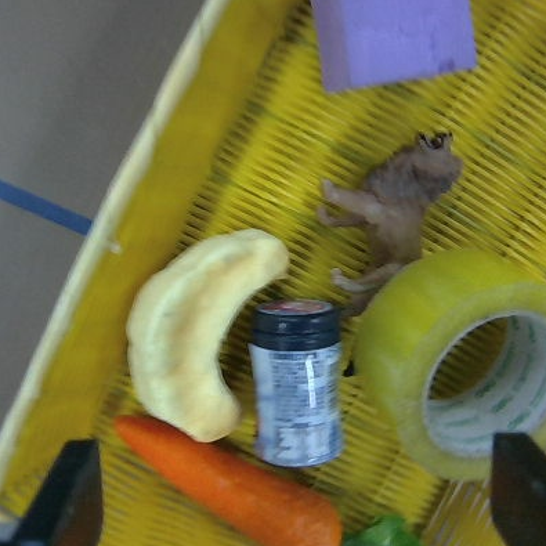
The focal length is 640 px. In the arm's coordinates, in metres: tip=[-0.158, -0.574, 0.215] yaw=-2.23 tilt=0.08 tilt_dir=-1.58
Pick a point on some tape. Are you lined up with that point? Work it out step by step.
Tape: at (473, 350)
Where the gripper would land: (247, 309)
Error right in the image ~ 0.137 m
Error up in the image ~ -0.034 m
Image right, in the arm's axes = (cos(yaw), sin(yaw)) = (cos(-2.23), sin(-2.23)) = (-0.612, -0.790)
Image up, in the arm's axes = (-sin(yaw), cos(yaw)) = (0.790, -0.612)
Move = error right * image right + error up * image up = 0.137 * (-0.612, -0.790) + (-0.034) * (0.790, -0.612) = (-0.111, -0.087) m
New position = tip + move = (-0.158, -0.574) + (-0.111, -0.087) = (-0.269, -0.661) m
Distance to move = sqrt((-0.111)**2 + (-0.087)**2) = 0.141 m
Lined up (within 0.02 m)? 0.141 >= 0.02, so no
